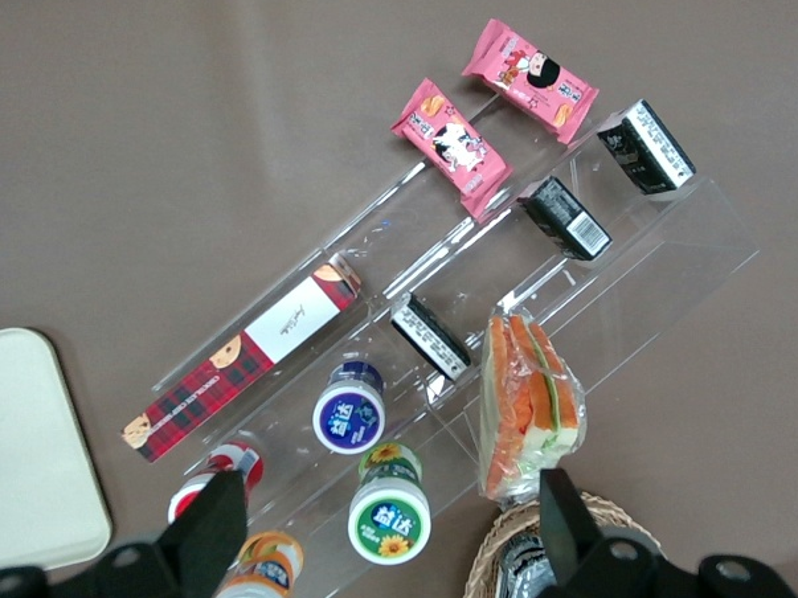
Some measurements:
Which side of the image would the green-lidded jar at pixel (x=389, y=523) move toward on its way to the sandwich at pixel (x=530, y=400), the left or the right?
right

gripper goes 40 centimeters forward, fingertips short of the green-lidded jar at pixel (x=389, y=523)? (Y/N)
N

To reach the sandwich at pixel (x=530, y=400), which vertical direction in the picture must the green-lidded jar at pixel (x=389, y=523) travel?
up

